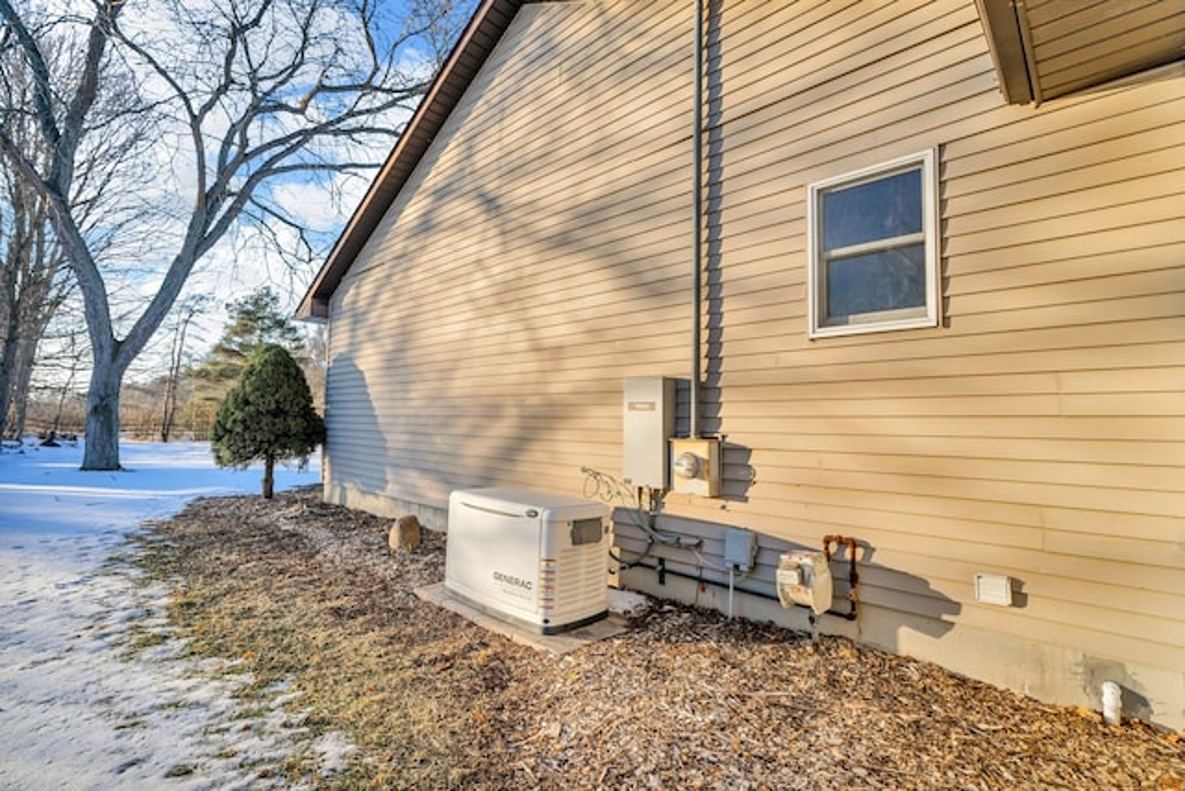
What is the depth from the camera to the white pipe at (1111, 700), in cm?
261.5
